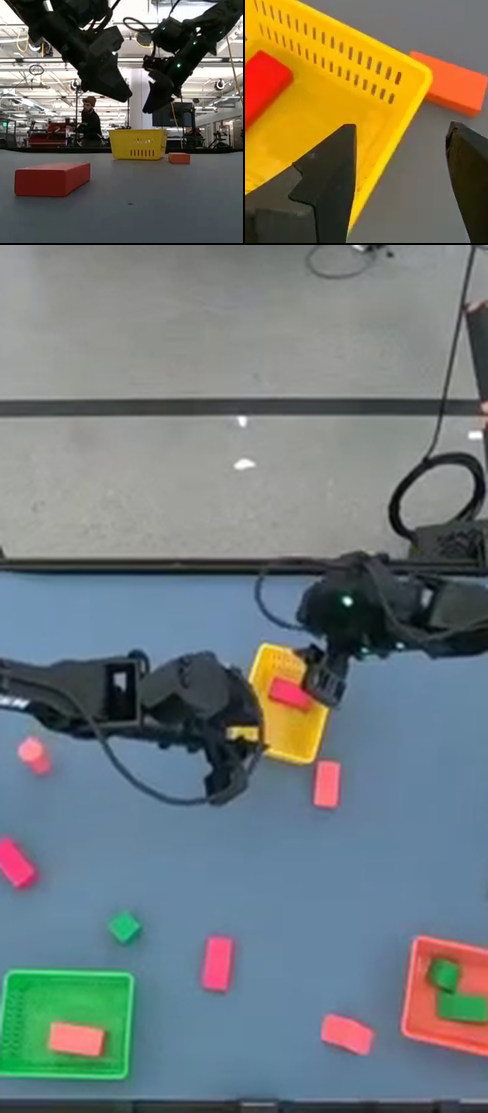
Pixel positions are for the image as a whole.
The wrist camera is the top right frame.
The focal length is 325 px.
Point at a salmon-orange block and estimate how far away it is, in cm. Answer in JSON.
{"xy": [450, 84], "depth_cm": 23.6}
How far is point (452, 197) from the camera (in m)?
0.22
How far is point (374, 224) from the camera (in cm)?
20.8
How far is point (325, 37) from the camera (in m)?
0.21
